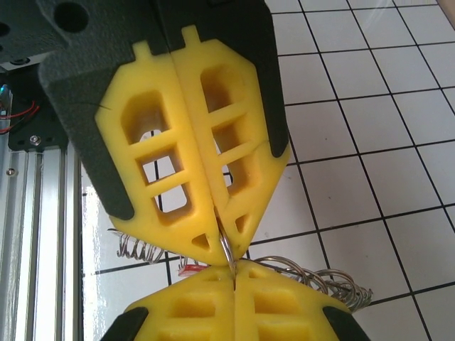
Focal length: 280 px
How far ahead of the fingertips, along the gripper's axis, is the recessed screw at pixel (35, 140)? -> 27.8cm
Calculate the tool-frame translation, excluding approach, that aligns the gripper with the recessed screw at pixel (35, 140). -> Left 25.5cm, down 5.2cm
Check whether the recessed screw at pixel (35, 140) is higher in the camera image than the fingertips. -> Yes
